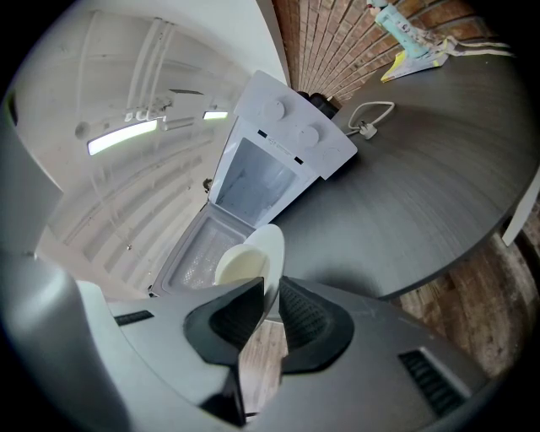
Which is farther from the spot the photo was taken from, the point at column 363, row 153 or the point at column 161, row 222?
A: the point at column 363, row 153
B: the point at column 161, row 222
B
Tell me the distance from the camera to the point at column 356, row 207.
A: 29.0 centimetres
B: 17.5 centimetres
B
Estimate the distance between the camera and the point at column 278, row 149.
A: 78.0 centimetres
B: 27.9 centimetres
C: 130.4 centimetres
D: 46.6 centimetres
B
